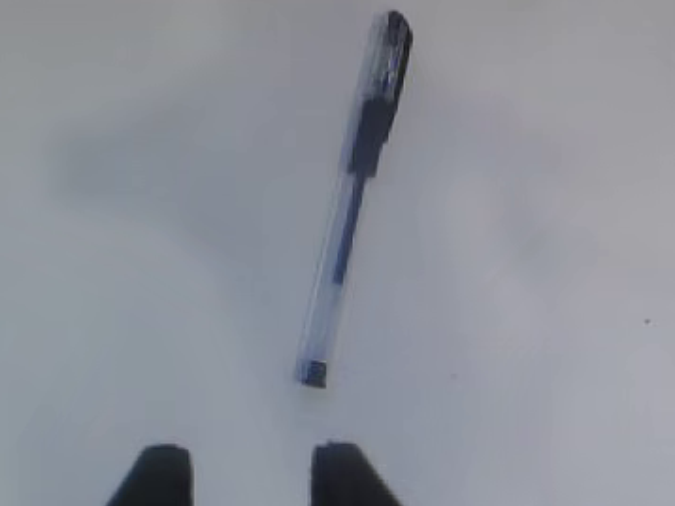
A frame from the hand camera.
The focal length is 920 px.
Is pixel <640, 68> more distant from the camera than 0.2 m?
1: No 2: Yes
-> 2: Yes
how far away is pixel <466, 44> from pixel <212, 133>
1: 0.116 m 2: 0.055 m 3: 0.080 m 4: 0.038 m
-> 1: 0.116 m
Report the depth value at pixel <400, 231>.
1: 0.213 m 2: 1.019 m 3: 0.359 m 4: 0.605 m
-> 3: 0.359 m
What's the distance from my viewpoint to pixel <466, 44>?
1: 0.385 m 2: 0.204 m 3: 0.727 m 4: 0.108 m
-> 1: 0.385 m
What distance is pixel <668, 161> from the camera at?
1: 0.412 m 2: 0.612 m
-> 1: 0.412 m
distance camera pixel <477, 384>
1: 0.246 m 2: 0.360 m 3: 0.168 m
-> 2: 0.360 m
